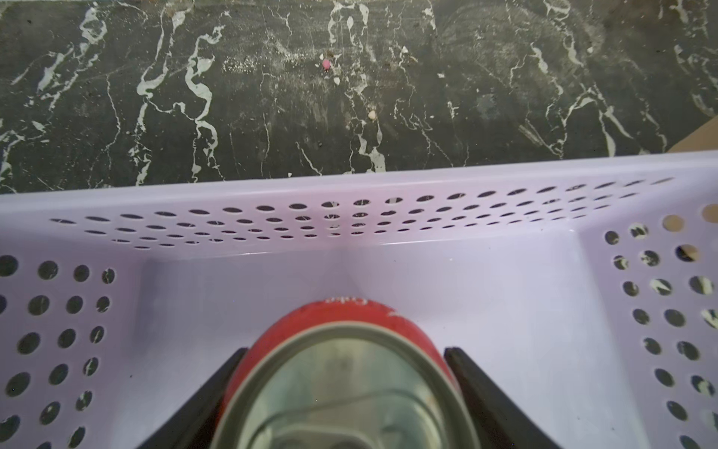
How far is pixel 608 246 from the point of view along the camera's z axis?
0.17 metres

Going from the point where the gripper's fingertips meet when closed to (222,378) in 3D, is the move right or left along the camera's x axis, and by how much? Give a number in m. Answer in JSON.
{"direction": "left", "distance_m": 0.039}

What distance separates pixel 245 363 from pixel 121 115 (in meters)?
0.25

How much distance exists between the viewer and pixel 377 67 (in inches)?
8.91

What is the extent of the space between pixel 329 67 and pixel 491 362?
24.6 centimetres

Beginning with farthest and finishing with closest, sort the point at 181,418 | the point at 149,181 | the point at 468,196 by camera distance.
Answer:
the point at 149,181 > the point at 468,196 > the point at 181,418

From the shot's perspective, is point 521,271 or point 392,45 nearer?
point 521,271

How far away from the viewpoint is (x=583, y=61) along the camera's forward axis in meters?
0.23

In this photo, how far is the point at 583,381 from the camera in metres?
0.16

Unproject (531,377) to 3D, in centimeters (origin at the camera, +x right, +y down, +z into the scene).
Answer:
(11.3, 9.2, 15.6)

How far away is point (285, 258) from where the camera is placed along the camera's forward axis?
0.17 m

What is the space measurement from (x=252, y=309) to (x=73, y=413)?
0.09m

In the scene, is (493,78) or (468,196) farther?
(493,78)

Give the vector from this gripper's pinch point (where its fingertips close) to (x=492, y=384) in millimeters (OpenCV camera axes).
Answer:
(41, -5, -22)

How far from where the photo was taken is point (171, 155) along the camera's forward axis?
19.8 cm

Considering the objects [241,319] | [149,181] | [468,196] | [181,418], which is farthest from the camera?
[149,181]

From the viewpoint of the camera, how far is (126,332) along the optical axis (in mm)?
152

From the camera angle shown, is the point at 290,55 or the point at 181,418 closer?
the point at 181,418

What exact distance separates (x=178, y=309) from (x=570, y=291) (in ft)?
0.85

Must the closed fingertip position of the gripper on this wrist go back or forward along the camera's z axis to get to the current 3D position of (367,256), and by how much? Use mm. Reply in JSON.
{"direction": "forward", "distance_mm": 79}

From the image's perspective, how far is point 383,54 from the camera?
0.757 feet

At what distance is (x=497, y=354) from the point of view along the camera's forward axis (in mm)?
159

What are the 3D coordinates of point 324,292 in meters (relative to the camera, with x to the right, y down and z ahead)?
(-0.018, 0.046, 0.168)

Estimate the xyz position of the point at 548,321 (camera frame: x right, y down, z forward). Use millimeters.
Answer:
(130, 63, 165)

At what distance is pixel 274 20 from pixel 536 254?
0.965ft

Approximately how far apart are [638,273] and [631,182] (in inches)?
3.06

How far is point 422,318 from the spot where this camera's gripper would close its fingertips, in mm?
84
